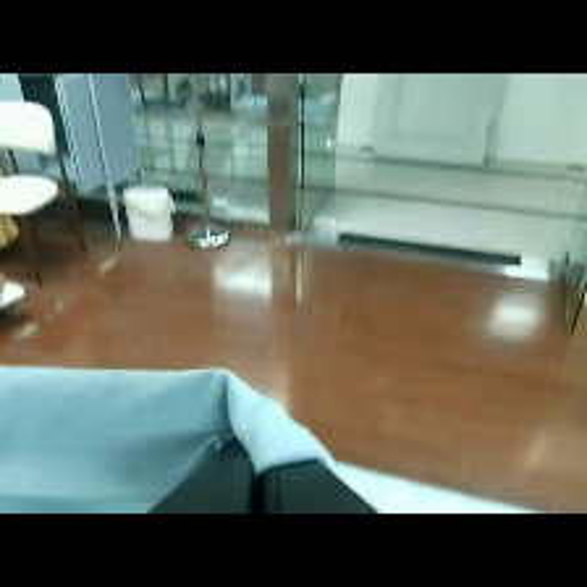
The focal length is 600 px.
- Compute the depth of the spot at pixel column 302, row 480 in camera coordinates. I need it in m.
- 0.148m
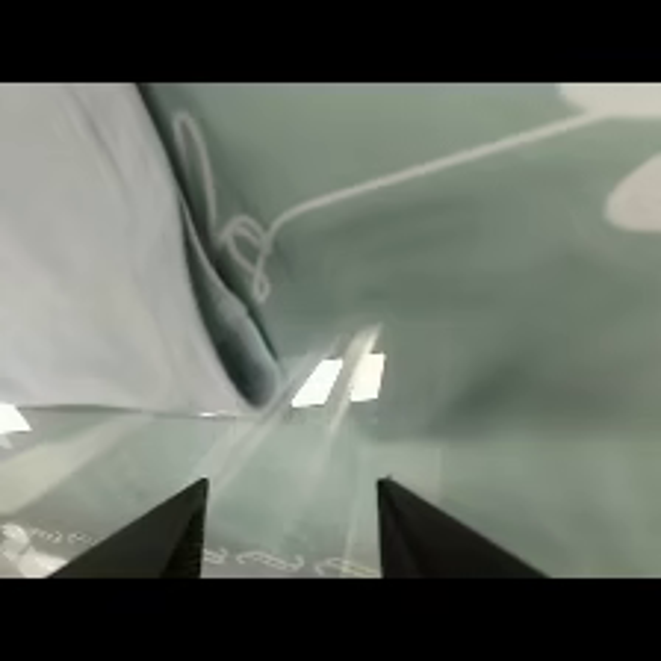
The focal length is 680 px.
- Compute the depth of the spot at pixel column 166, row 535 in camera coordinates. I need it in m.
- 0.151m
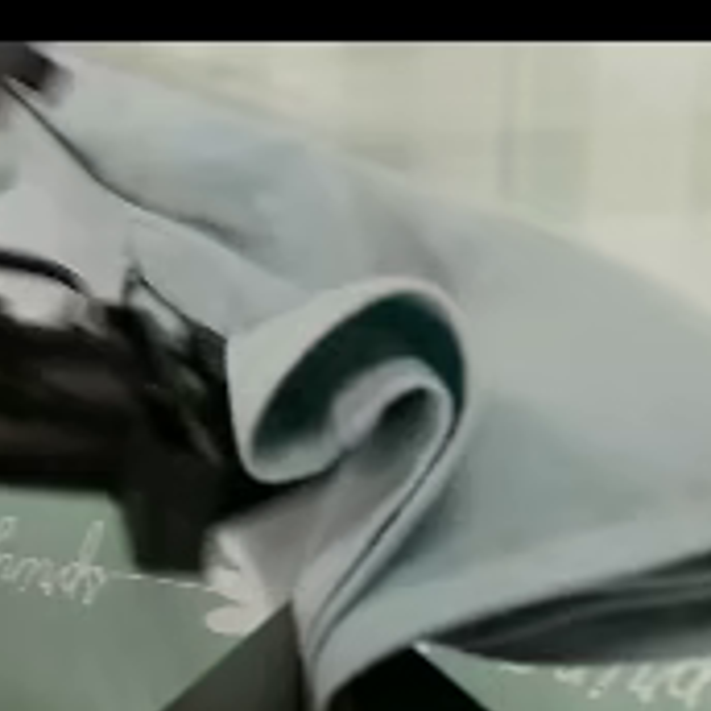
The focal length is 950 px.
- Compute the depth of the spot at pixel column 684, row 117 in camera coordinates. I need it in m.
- 0.411m
